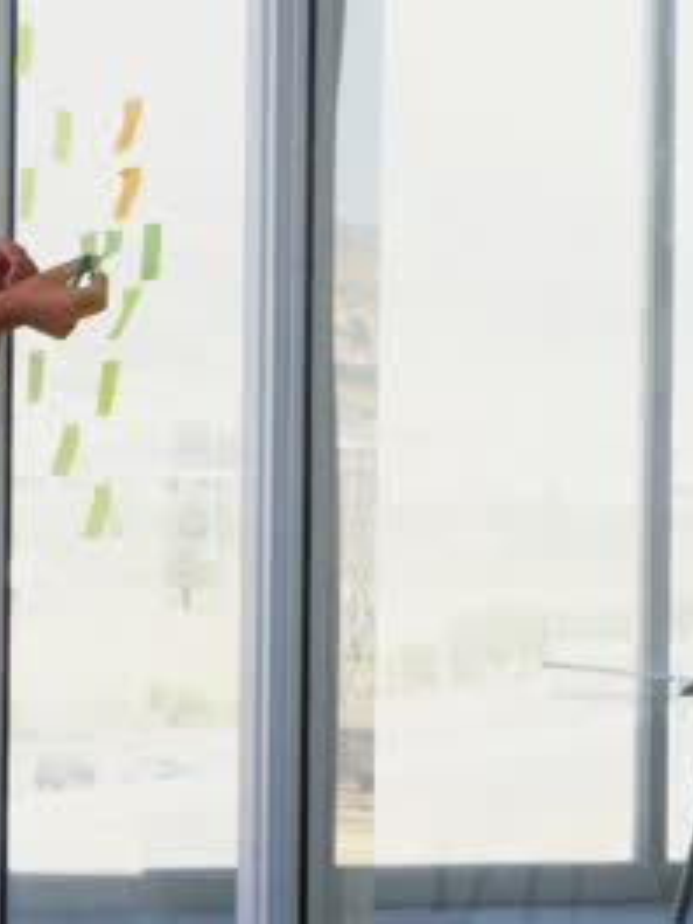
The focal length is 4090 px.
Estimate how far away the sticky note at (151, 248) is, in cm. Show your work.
Edge pixels: (152, 223), (149, 280)
Physical span ≈ 7.1 cm
Span in the image = √((152 - 149)² + (280 - 223)²) = 57 px
Depth = focal length · physical span / span in the image = 4090 · 7.1 / 57 = 509.5 cm
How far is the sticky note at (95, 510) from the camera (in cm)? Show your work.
Edge pixels: (106, 483), (91, 539)
Physical span ≈ 7.6 cm
Span in the image = √((106 - 91)² + (539 - 483)²) = 58 px
Depth = focal length · physical span / span in the image = 4090 · 7.6 / 58 = 535.9 cm
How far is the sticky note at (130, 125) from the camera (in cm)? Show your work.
Edge pixels: (135, 96), (122, 155)
Physical span ≈ 7.5 cm
Span in the image = √((135 - 122)² + (155 - 96)²) = 60 px
Depth = focal length · physical span / span in the image = 4090 · 7.5 / 60 = 511.2 cm
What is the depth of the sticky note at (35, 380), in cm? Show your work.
Edge pixels: (36, 350), (34, 403)
Physical span ≈ 7.3 cm
Span in the image = √((36 - 34)² + (403 - 350)²) = 53 px
Depth = focal length · physical span / span in the image = 4090 · 7.3 / 53 = 563.3 cm
